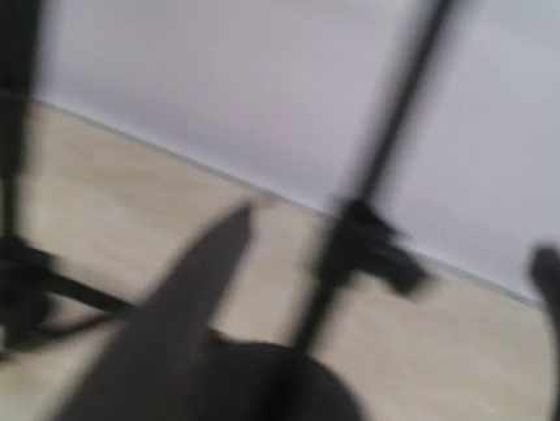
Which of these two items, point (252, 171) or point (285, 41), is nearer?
point (285, 41)

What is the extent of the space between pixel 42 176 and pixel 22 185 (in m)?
0.203

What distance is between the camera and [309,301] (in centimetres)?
25.6

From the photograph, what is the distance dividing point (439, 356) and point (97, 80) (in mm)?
334

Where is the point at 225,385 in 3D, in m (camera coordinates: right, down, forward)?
(-0.027, 0.086, 0.320)

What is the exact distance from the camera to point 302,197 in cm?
51.4

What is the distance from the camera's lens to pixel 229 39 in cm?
46.6

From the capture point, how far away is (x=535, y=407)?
385mm

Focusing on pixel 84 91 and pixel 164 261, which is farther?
pixel 84 91

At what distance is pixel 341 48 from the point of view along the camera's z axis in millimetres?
446

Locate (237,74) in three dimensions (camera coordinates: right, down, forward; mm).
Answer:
(-31, -98, 479)

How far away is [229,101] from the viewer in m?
0.492

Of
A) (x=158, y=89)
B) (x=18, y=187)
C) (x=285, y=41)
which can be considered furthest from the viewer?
(x=158, y=89)

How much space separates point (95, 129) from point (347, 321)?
24.5 centimetres

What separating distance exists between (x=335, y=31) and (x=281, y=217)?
134 mm

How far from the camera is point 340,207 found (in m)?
0.235

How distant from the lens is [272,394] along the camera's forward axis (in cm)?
29.2
